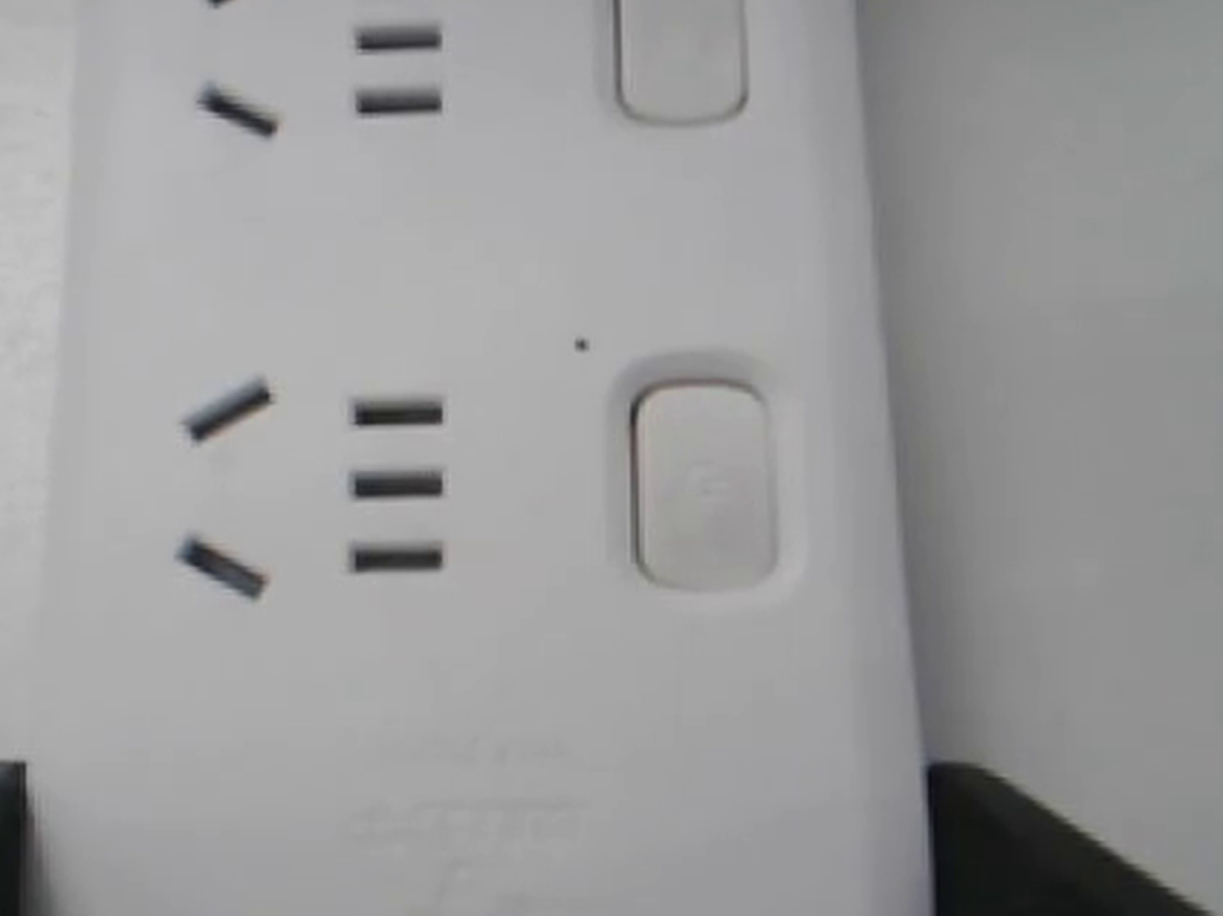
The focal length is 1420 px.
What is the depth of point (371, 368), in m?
0.112
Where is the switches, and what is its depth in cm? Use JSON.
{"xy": [706, 484], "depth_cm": 10.9}
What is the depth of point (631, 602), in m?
0.106
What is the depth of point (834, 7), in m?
0.124
